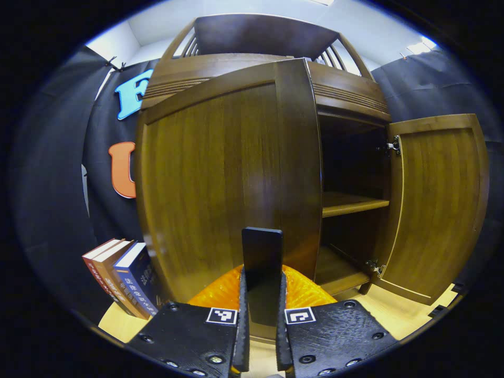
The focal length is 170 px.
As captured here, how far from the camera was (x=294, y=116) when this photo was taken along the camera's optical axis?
0.415ft

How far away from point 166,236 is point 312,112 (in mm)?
249

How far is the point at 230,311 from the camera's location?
2.50 inches

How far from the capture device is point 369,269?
353 mm

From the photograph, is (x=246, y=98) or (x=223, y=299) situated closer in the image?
(x=223, y=299)

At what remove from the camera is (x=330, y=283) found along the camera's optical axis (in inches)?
15.15

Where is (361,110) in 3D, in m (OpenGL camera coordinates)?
(0.227, 0.192, -0.263)

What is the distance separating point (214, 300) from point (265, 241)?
2.20 inches

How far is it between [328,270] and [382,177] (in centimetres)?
37.4

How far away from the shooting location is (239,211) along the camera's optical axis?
152 millimetres

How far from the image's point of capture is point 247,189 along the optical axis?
0.484 ft

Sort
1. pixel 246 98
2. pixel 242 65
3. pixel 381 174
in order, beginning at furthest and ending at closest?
pixel 381 174
pixel 242 65
pixel 246 98

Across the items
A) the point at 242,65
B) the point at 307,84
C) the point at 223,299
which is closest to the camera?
the point at 223,299

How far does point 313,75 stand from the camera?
25.0cm

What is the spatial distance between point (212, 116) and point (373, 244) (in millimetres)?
508

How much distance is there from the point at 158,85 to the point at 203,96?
0.17 meters

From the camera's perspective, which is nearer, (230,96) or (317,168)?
(317,168)

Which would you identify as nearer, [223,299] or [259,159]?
[223,299]

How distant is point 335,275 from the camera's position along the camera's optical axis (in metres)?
0.42

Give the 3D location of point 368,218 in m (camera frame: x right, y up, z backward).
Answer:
(0.333, -0.095, -0.393)

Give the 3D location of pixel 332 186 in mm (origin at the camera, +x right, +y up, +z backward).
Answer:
(302, 9, -583)

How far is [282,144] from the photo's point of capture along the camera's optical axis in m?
0.13

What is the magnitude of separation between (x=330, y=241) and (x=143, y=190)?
2.241 ft
